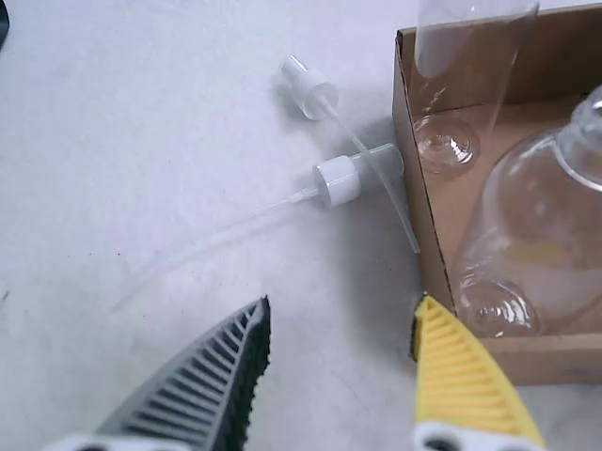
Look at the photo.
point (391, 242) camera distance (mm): 173
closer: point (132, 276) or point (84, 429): point (84, 429)
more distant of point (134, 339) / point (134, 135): point (134, 135)
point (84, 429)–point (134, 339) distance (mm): 34
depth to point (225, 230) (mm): 182
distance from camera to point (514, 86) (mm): 182
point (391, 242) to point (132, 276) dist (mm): 107
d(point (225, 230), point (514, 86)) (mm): 137
